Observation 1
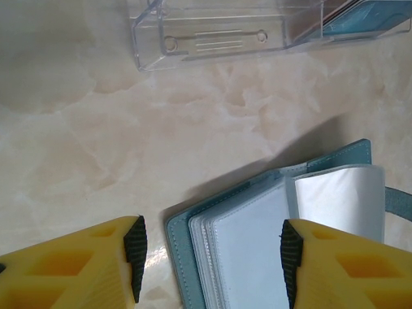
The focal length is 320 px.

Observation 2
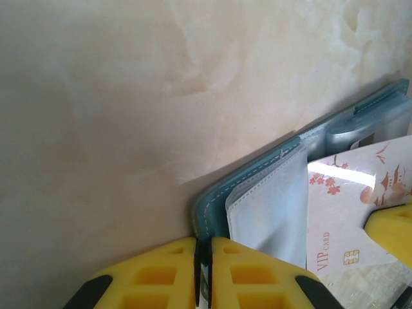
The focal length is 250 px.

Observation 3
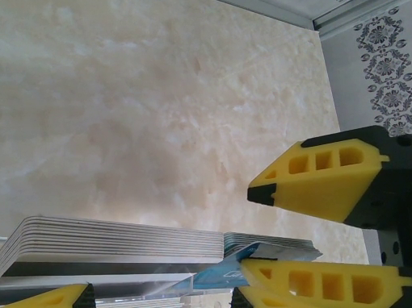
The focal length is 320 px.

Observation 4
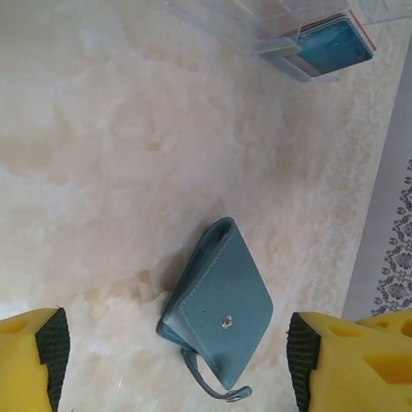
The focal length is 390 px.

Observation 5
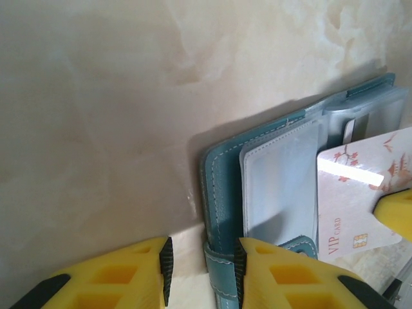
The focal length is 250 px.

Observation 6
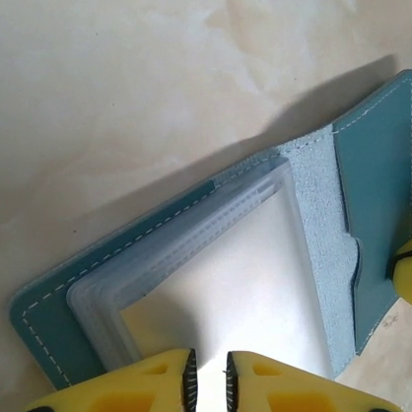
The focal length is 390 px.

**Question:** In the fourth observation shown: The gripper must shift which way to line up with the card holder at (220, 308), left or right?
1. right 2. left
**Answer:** 1. right

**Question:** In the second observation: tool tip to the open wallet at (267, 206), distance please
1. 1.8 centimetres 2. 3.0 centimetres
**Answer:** 2. 3.0 centimetres

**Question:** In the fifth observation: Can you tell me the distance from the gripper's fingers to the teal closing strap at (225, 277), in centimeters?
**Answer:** 1.8 centimetres

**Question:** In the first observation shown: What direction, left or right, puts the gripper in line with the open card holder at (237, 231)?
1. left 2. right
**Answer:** 2. right

